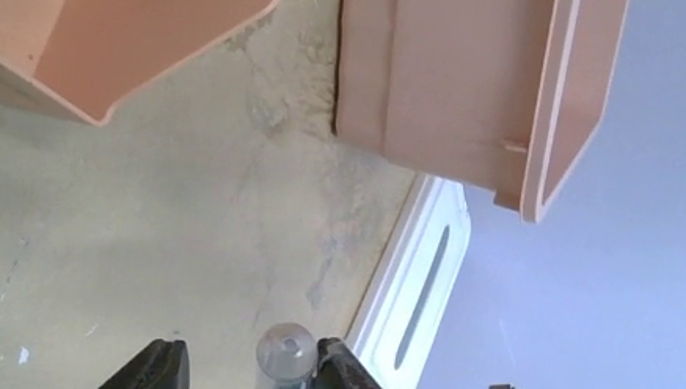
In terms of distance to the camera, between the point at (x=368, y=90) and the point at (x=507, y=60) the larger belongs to the point at (x=368, y=90).
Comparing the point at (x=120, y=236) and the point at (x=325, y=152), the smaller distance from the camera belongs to the point at (x=120, y=236).
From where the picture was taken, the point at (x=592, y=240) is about 788 mm away.
